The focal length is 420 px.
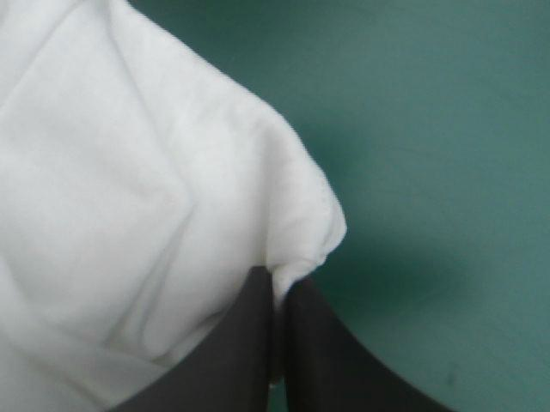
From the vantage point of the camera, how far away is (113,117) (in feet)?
0.443

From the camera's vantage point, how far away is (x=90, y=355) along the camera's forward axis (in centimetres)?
13.5

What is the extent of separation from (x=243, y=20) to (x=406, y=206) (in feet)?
0.252

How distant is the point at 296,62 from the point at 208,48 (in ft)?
0.092

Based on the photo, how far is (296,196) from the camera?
0.410ft

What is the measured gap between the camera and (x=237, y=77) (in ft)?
0.436

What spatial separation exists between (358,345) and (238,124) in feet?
0.252

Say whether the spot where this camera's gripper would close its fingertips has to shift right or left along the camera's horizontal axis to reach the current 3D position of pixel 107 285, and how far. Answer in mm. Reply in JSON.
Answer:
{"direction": "left", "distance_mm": 53}

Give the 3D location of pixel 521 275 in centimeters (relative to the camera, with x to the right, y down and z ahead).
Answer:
(7.8, 2.8, 13.6)

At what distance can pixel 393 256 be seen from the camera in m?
0.136

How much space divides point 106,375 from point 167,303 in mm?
30

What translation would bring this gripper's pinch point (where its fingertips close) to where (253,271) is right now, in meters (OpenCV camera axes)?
(-0.007, -0.009, -0.009)

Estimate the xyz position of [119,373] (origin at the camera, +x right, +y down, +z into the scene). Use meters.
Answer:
(-0.049, 0.059, 0.135)

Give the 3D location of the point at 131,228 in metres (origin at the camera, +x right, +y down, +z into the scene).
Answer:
(-0.045, 0.013, 0.134)

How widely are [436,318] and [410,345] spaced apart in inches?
0.49

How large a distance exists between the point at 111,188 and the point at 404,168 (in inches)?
3.64

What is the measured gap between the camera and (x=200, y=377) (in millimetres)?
68

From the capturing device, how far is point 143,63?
136 mm

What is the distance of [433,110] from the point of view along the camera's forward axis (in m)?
0.129

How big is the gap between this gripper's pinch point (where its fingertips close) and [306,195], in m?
0.031

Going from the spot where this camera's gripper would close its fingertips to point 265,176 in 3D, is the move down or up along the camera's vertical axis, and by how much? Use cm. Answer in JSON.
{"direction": "up", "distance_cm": 3.5}

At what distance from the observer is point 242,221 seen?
0.437 ft
